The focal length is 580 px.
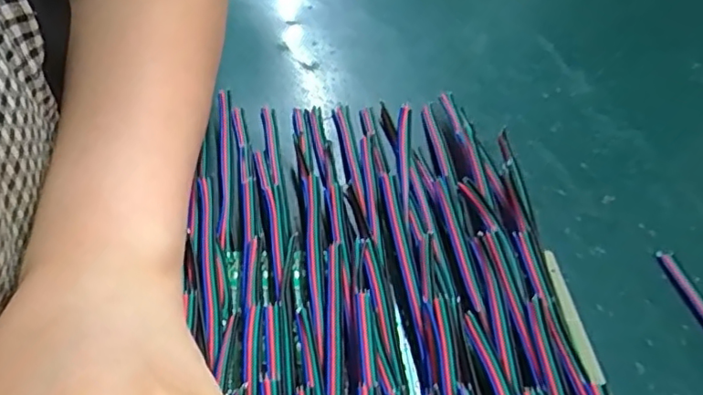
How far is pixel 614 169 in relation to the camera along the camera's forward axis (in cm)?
29.5

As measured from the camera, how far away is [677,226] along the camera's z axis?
26.6 centimetres

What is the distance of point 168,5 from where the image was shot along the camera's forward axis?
9.27 inches

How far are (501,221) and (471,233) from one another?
13 millimetres

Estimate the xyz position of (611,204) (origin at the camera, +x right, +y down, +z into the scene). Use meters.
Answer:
(0.111, 0.005, 0.278)

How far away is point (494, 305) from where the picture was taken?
215 mm

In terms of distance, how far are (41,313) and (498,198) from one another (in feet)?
0.591

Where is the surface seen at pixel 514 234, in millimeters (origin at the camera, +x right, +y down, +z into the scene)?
(60, 16, 237)

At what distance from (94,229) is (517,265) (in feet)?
0.492

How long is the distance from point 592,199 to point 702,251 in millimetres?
45

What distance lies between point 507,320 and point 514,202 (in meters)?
0.056

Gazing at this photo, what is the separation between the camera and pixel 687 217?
0.888 feet

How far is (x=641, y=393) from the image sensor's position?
0.685 feet

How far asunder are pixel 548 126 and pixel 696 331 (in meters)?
0.120

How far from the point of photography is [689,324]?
234 millimetres

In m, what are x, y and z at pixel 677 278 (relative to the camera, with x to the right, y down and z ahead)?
(0.124, 0.033, 0.249)

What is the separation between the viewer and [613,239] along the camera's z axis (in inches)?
10.33

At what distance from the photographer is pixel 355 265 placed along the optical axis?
22.6 centimetres
